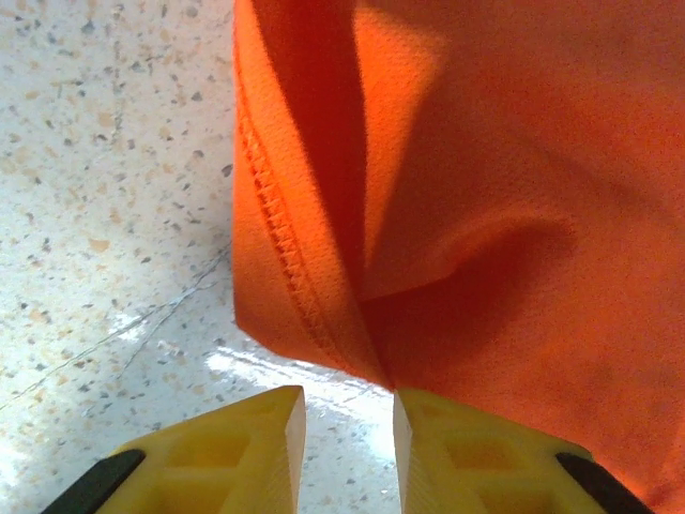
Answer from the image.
Input: The spot at (186, 19) or the spot at (488, 497): which one is farther away from the camera?
Output: Comparing how far the spot at (186, 19) and the spot at (488, 497) are from the camera, the farther is the spot at (186, 19).
Input: Find the distance between the spot at (3, 165) and the camera.
Output: From where the picture was taken, the spot at (3, 165) is about 11.2 cm away.
Input: Tell me: the spot at (286, 452) or the spot at (368, 243), which is nearer the camera?
Output: Between the spot at (286, 452) and the spot at (368, 243), the one closer to the camera is the spot at (286, 452).
Input: For this image, determine the depth of the spot at (70, 331).
Output: Looking through the camera, the spot at (70, 331) is about 12.5 cm away.
Input: How much is the distance from the spot at (131, 49) to the spot at (186, 19)?
Output: Measured point to point, the spot at (131, 49) and the spot at (186, 19) are 1.7 cm apart.
Input: How far into the scene is the spot at (131, 49), counting from the camera?
Output: From the lens, the spot at (131, 49) is about 10.8 cm away.
